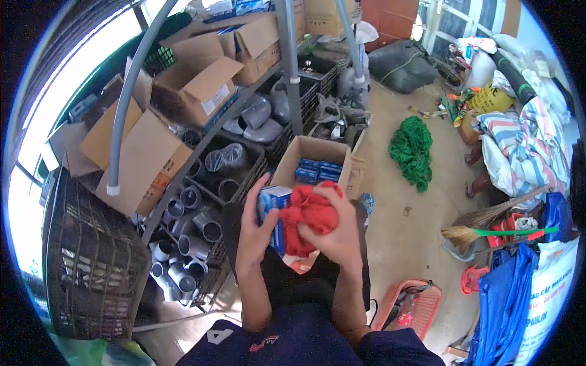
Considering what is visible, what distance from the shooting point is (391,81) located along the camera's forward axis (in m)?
1.497

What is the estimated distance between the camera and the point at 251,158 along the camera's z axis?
0.965 metres

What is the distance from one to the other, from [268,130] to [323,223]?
33.54 inches

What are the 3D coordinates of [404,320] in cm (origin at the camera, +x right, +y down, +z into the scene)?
(62.7, 79.6, 76.4)

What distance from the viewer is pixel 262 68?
1.736 ft

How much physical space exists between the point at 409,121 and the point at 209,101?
146.5 cm

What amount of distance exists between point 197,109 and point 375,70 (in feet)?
5.860

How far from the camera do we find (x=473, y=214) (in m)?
0.980

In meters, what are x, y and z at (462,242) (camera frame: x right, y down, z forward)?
(1.185, 0.409, 0.927)

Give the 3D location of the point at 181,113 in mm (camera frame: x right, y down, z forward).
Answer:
(-283, -176, 366)

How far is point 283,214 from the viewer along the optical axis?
269 mm

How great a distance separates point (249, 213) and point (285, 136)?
0.793 metres

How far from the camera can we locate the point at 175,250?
0.792 meters

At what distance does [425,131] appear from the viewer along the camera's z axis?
4.058 ft

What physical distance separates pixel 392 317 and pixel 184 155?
1.303 meters

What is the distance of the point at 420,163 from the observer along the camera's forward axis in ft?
3.741

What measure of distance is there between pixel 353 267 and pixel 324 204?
0.378 feet

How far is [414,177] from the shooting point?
3.765ft
